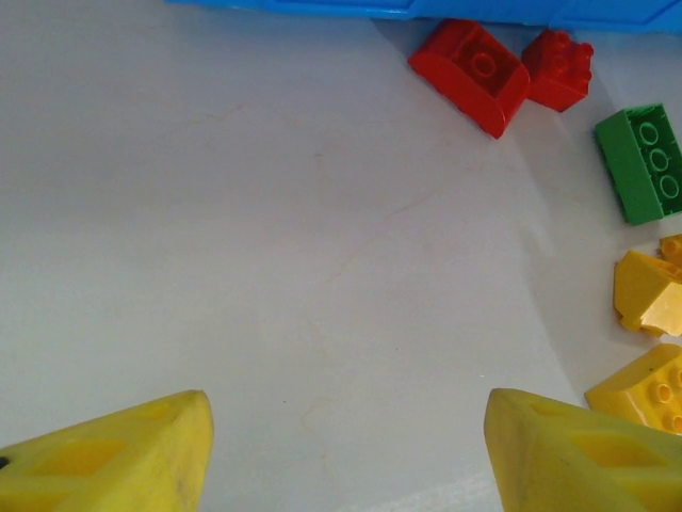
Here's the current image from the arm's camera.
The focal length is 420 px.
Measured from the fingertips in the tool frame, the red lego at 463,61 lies 5.8 cm to the right, 6.9 cm up and 16.2 cm forward.
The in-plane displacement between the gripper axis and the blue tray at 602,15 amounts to 13.9 cm to the right and 9.2 cm up.
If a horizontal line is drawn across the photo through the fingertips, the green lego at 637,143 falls above it.
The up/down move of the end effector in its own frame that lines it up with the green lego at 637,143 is 2.8 cm up.
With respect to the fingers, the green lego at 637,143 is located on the right.
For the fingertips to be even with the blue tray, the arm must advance 19.1 cm.
